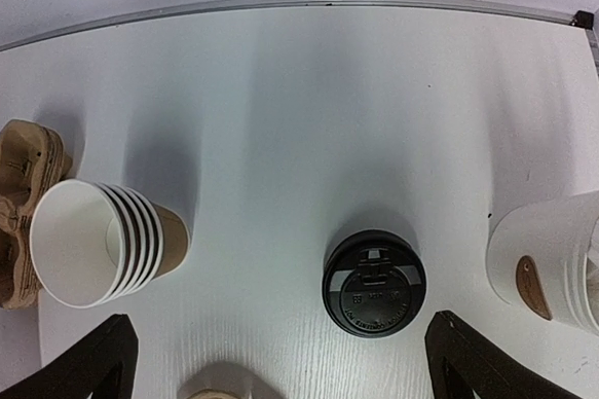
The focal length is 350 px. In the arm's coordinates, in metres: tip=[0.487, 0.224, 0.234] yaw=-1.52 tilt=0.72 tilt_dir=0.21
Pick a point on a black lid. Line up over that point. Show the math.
Black lid: at (374, 278)
Where the gripper would land: (317, 273)
Offset right in the image ≈ 0.049 m
Offset up in the image ≈ -0.002 m
Image right, in the arm's axes = (cos(yaw), sin(yaw)) = (cos(-1.52), sin(-1.52)) = (0.051, -0.999)
Image up, in the arm's axes = (-sin(yaw), cos(yaw)) = (0.999, 0.051)
Move = offset right × image right + offset up × image up = 0.049 × (0.051, -0.999) + (-0.002) × (0.999, 0.051) = (0.001, -0.049) m
Goal = tip + move = (0.487, 0.224) + (0.001, -0.049) = (0.488, 0.175) m
Distance to move = √(0.001² + (-0.049)²) = 0.049 m
Already lined up (within 0.02 m)? 0.049 ≥ 0.02, so no
